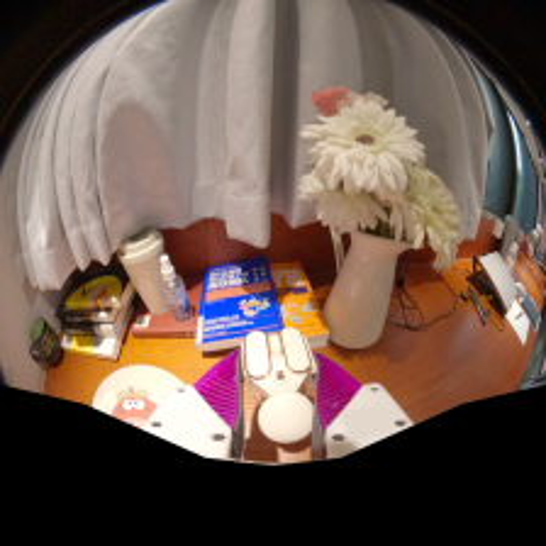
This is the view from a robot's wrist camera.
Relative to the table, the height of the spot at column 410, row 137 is 0.341 m.
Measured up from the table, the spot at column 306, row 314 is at 0.038 m.
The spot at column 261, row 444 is 0.000 m above the table.
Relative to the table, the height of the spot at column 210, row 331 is 0.049 m.
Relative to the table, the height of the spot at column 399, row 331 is 0.000 m.
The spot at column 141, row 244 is 0.182 m above the table.
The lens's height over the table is 0.320 m.
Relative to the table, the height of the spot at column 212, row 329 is 0.050 m.
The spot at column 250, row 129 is 0.331 m above the table.
